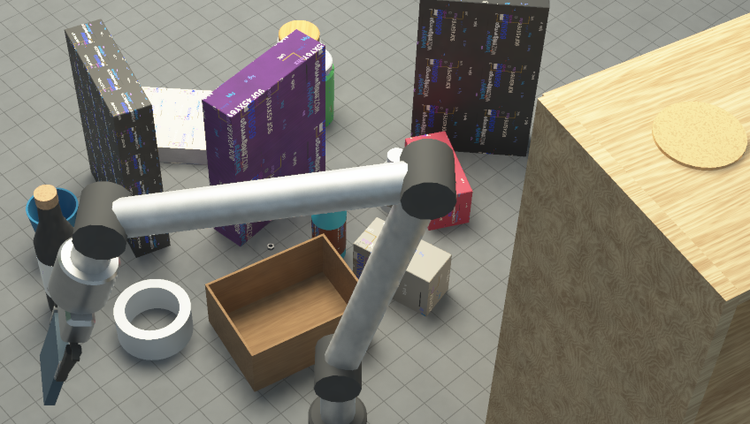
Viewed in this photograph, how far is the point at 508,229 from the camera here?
205.5 centimetres

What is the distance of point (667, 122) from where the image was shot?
133.1 centimetres

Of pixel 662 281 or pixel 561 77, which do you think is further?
pixel 561 77

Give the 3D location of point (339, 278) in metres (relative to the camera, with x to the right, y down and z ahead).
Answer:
(-0.051, 0.096, 1.933)

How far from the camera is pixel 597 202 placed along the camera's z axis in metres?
1.323

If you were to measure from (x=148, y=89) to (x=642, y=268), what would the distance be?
3.678 ft

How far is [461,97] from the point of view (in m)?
2.073

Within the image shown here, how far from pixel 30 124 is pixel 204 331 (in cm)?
51.6

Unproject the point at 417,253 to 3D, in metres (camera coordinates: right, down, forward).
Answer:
(0.060, 0.060, 1.912)

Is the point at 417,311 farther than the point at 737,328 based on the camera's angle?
Yes

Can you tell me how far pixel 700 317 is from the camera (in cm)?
123.3

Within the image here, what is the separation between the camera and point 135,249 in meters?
1.982

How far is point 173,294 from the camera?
1893 millimetres

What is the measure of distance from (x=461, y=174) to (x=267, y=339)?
15.35 inches

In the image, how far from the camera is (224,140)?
73.37 inches

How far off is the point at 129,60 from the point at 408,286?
69.6 centimetres

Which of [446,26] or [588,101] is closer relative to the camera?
[588,101]
